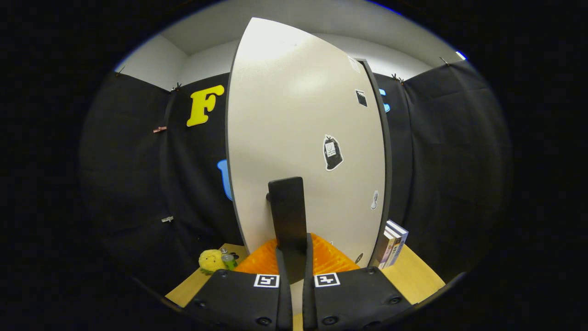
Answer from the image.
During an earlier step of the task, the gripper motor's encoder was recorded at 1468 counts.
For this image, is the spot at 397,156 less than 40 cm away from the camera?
nope
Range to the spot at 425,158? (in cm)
around 68.3 cm
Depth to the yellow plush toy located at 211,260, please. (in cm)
around 47.3 cm
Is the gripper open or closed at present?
Nearly or fully closed
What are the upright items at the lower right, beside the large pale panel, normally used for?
Reading
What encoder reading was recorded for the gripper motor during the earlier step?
The recorded encoder reading was 1468 counts.
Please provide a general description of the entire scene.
A large pale panel with a dark edge and several stickers stands in front of the gripper, with a dark upright handle near its lower part. Black curtains hang behind it, with a yellow letter F on the left and blue shapes partly hidden by the panel. A yellow object rests on a wooden surface at the lower left, books stand at the lower right, and something orange lies behind the gripper.
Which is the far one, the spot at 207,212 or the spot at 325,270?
the spot at 207,212
